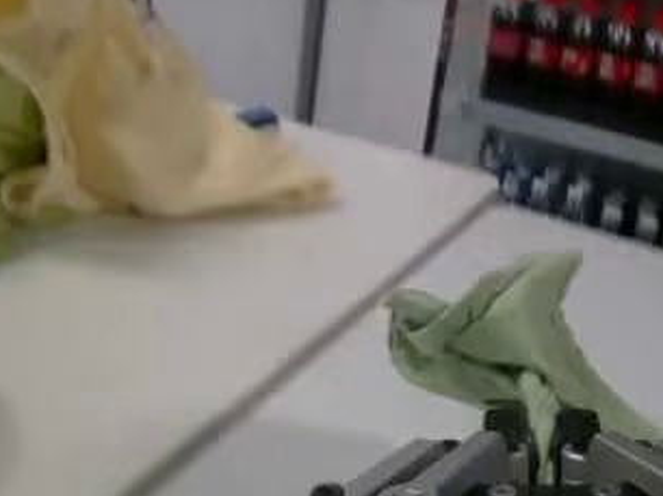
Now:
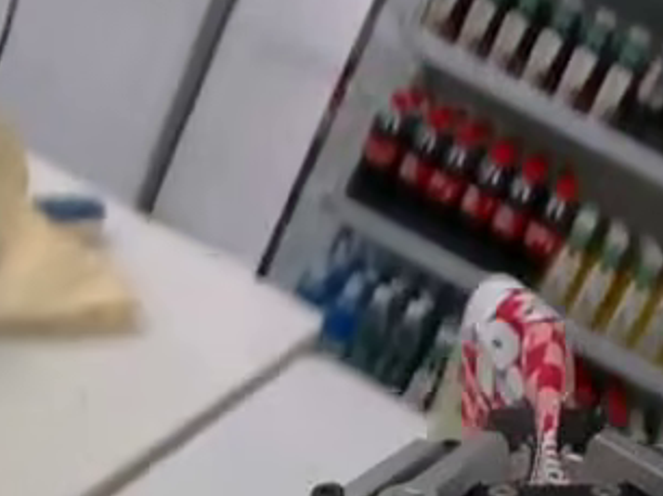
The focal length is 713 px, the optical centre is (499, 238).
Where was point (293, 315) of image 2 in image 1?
[471, 177]
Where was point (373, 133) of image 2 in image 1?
[494, 27]
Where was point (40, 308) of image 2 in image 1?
[250, 191]
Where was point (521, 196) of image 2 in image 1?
[657, 51]
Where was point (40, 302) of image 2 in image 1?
[248, 185]
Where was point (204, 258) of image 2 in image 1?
[374, 147]
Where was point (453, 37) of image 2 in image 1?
out of view
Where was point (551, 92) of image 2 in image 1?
out of view
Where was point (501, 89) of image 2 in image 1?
out of view
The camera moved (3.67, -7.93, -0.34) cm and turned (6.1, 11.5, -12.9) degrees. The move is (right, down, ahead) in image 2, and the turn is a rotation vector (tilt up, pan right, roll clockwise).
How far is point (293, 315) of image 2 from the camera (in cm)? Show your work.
In image 1: (471, 177)
Lens distortion: small
Corrected for the turn = (471, 177) rotated by (-6.1, -11.5, 12.9) degrees = (332, 231)
Parallax in y = 231 - 315 = -84 px
Pixels from centre = 231 - 238 = -7 px
Depth = (focal length · move down - pixels from centre · move ahead) / parallax = (713 · (-7.93) - (-7) · (-0.34)) / (-84) = (-5654.09 - 2.38) / (-84) = -5656.47 / (-84) = 67.3 cm
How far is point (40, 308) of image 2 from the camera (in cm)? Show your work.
In image 1: (250, 191)
Lens distortion: small
Corrected for the turn = (250, 191) rotated by (-6.1, -11.5, 12.9) degrees = (88, 189)
Parallax in y = 189 - 308 = -119 px
Pixels from centre = 189 - 238 = -49 px
Depth = (focal length · move down - pixels from centre · move ahead) / parallax = (713 · (-7.93) - (-49) · (-0.34)) / (-119) = (-5654.09 - 16.66) / (-119) = -5670.75 / (-119) = 47.7 cm
